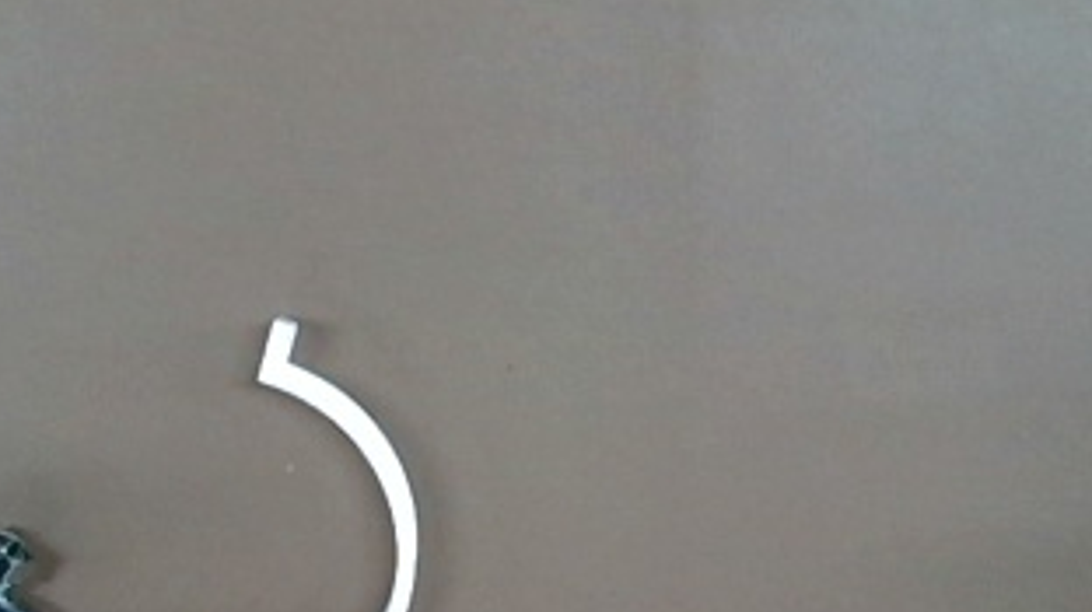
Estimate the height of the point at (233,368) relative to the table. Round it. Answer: about 0 inches
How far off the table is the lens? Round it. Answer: about 22 inches
